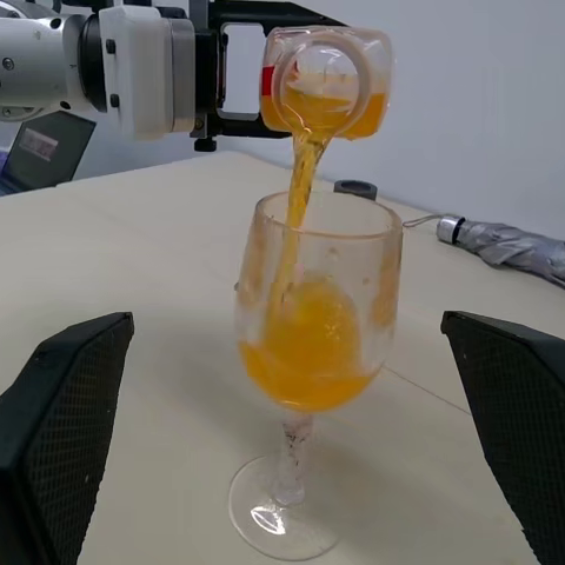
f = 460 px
Question: Can the hand, opened 26 millimetres, get around the bottle located at x=326, y=75?
Answer: No

Question: Which has the larger distance to the camera, the bottle located at x=326, y=75 or the stem?
Answer: The stem

